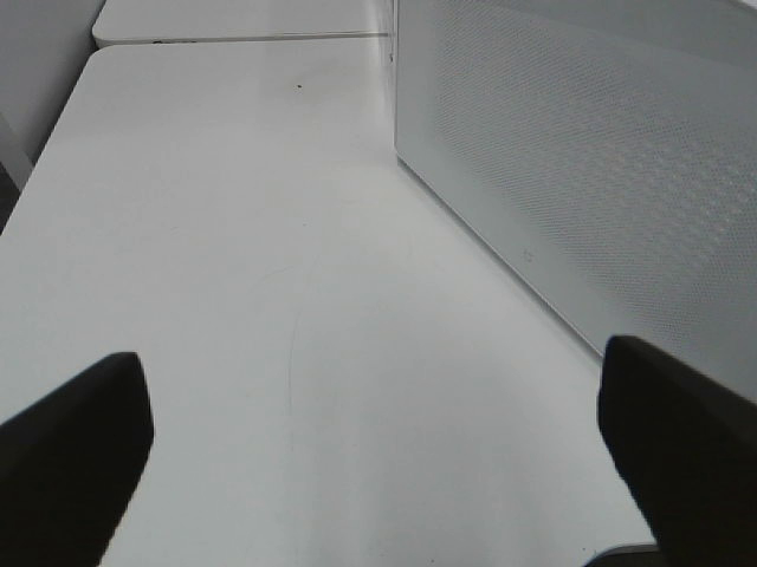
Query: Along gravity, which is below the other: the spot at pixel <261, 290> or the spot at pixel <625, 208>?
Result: the spot at pixel <261, 290>
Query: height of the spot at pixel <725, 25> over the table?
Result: about 9.7 inches
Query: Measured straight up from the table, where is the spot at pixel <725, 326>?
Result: about 4.5 inches
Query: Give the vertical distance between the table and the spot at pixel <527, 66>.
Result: about 6.8 inches
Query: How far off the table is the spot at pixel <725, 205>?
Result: about 6.8 inches
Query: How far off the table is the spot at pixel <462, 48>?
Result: about 6.1 inches
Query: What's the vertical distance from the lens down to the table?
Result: about 14.5 inches
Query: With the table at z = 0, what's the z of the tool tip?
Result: about 10.1 inches
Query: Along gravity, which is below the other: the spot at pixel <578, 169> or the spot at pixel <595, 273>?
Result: the spot at pixel <595, 273>
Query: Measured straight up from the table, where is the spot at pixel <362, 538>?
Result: about 0.0 inches
